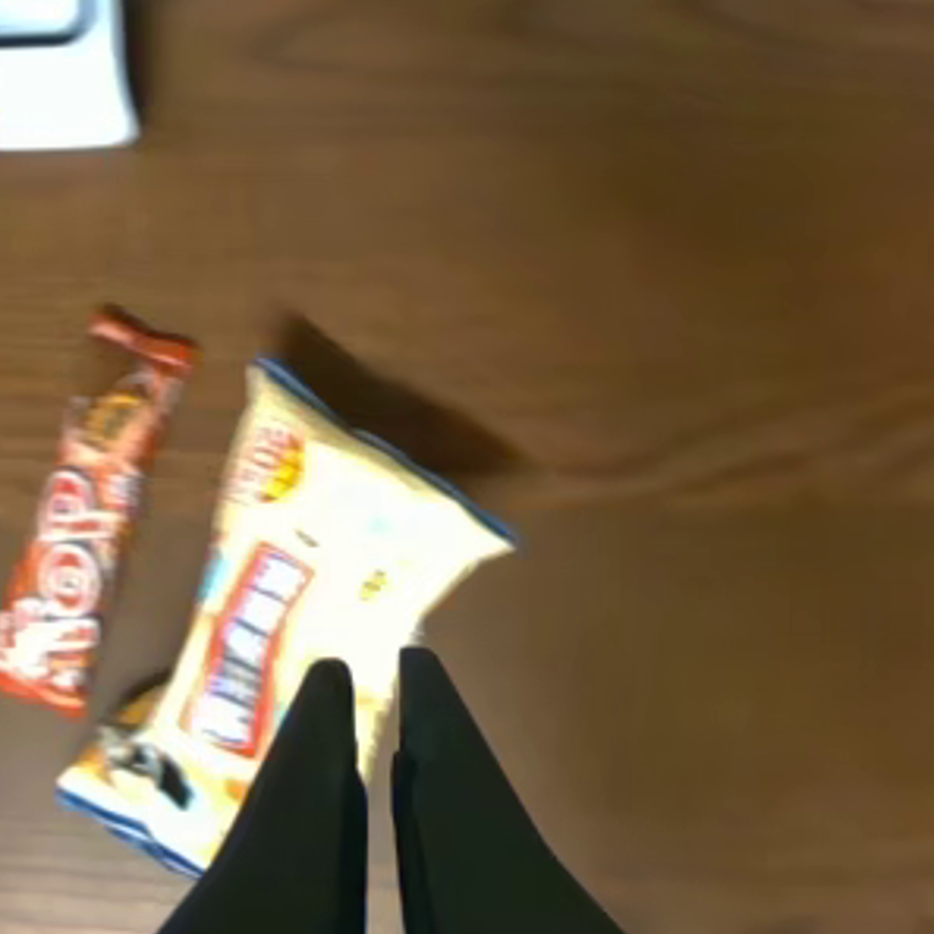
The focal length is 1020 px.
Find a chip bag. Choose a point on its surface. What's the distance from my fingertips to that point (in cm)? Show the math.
Where the fingertips would meet: at (343, 741), depth ≈ 9.5 cm
Chip bag: at (350, 539), depth ≈ 42.8 cm
Forward = object depth − fingertip depth = 42.8 − 9.5 = 33.3 cm
Right of the fingertips ≈ 0.2 cm
Down from the fingertips ≈ 3.8 cm
Total distance = √(forward² + right² + down²) = √(33.3² + 0.2² + 3.8²) = 33.5 cm
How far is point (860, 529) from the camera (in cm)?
48.1
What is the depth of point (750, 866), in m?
0.449
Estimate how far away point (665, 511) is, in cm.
48.5
